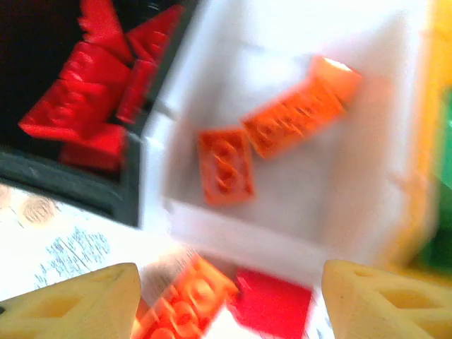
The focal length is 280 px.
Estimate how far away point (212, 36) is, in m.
0.147
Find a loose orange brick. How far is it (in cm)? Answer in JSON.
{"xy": [188, 300], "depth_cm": 15.8}
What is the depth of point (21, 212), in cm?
19.0
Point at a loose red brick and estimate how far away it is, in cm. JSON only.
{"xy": [272, 304], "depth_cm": 15.1}
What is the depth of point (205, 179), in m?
0.175
